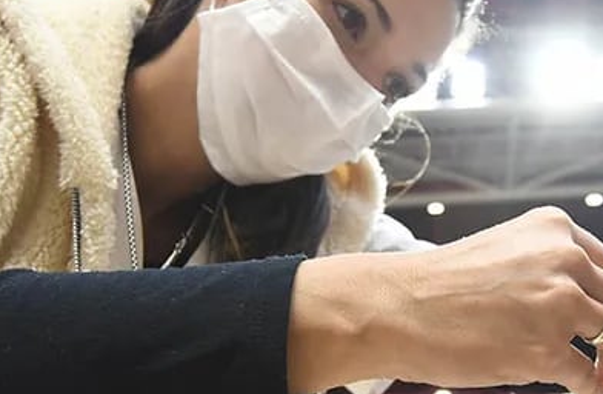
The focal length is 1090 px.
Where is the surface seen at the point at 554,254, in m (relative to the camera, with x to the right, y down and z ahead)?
(0.17, 0.04, 0.70)

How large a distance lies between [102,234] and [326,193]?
16.8 inches

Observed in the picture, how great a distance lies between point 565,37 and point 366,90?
4.42m

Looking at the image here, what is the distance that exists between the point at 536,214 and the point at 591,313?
82mm

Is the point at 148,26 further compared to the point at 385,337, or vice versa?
the point at 148,26

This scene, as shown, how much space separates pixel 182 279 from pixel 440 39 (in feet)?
2.50

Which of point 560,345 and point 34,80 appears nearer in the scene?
point 560,345

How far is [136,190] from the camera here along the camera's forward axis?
4.00 ft

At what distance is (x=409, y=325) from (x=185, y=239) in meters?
0.67

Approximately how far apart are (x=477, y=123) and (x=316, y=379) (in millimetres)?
4805

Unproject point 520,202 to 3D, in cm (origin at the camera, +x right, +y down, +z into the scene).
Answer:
(115, 3, 565)

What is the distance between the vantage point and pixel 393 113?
142 cm

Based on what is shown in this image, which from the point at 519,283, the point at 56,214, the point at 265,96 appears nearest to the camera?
the point at 519,283

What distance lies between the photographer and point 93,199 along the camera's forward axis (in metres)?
1.06

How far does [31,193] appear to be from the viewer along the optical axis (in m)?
1.06

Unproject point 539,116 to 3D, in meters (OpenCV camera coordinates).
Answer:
(1.17, -0.40, 5.34)

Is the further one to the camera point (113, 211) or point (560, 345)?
point (113, 211)

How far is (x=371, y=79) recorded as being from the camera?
136cm

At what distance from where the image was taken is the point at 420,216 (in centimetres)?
525

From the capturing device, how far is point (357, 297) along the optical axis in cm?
69

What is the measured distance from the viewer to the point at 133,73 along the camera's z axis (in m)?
1.29

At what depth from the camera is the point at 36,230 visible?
1043 mm

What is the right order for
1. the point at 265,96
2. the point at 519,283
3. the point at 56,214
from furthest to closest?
the point at 265,96
the point at 56,214
the point at 519,283
